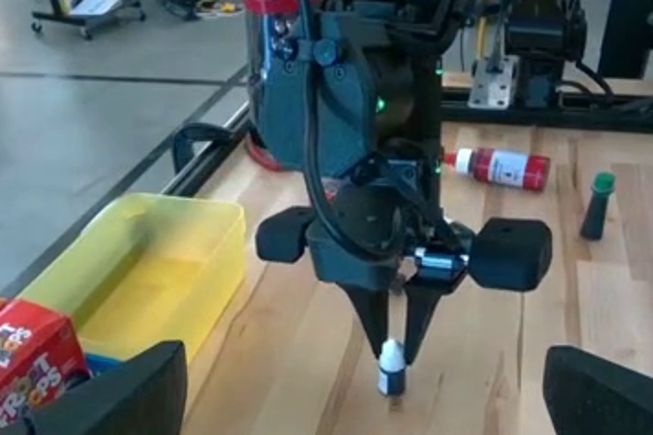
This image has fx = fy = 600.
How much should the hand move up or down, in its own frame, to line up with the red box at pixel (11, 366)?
Down: 9.7 centimetres.

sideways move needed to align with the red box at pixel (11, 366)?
Left: 16.6 centimetres.

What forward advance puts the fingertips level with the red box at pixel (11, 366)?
17.1 centimetres.

